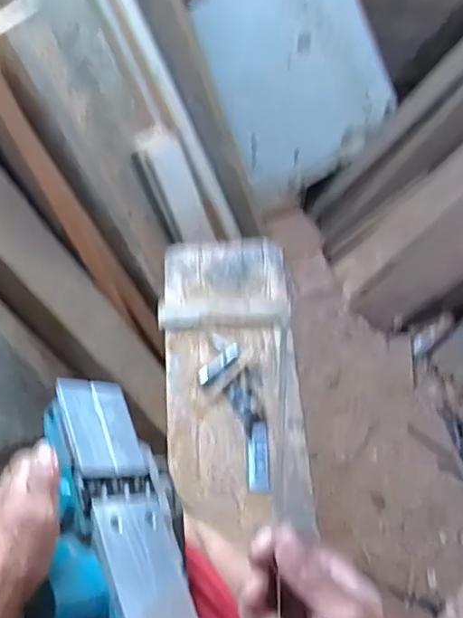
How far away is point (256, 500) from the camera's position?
2.353ft

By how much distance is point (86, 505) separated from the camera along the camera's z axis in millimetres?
465

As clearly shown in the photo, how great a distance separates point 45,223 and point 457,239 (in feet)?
2.928

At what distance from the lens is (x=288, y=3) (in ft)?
4.371

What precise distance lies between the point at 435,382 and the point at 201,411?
0.861 metres

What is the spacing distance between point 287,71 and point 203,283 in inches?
29.43

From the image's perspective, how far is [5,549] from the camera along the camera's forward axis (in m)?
0.392

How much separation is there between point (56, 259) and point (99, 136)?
0.264m

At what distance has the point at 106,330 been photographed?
111.4 cm

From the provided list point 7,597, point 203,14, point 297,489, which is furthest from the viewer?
point 203,14

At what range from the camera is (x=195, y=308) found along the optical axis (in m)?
0.870

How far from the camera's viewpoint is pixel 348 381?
1457 millimetres

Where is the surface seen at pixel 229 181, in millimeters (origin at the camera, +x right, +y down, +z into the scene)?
(-8, -283, 1356)

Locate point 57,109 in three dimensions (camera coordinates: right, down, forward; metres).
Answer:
(-0.305, -0.344, 1.038)

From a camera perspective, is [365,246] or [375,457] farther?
[365,246]

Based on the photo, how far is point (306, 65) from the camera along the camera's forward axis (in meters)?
1.429

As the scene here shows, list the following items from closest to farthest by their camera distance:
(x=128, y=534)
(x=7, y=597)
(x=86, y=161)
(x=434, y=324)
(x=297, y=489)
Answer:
1. (x=7, y=597)
2. (x=128, y=534)
3. (x=297, y=489)
4. (x=86, y=161)
5. (x=434, y=324)

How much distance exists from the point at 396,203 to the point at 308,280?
0.283 metres

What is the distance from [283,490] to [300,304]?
0.828m

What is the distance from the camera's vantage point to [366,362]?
4.844ft

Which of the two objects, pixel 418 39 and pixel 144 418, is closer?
pixel 144 418

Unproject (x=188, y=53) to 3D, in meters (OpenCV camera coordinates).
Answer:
(-0.091, -0.516, 1.255)

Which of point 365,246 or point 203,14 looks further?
point 365,246
